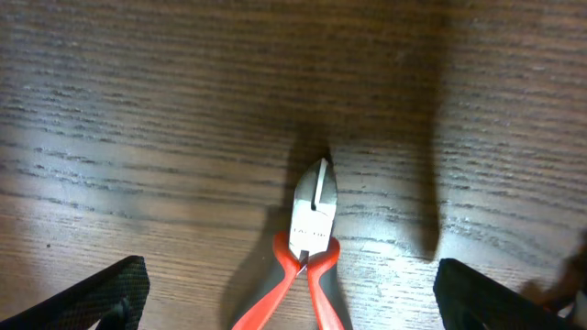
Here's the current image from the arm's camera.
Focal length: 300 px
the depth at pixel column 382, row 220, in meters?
Roughly 0.098 m.
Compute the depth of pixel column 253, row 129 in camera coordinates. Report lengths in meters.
Roughly 0.088 m.
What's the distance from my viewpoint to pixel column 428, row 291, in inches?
Roughly 4.3 in.
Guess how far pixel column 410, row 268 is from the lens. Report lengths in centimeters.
Roughly 10.6 cm.
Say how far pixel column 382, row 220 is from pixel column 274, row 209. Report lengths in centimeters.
Roughly 3.6 cm.
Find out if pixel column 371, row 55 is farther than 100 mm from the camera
No.
